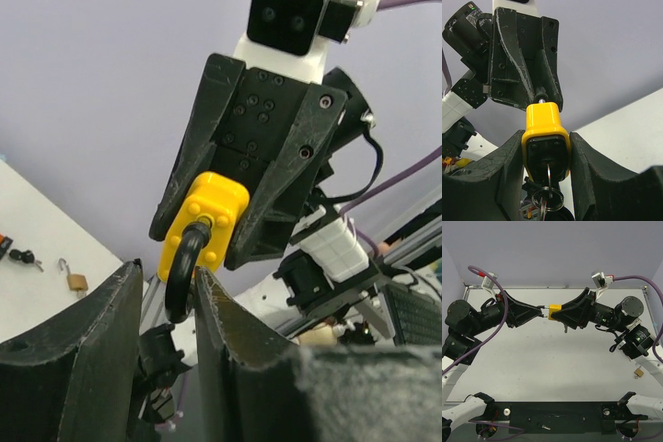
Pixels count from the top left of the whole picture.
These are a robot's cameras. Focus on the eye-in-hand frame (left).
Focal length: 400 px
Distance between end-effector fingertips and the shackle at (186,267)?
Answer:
0.6 in
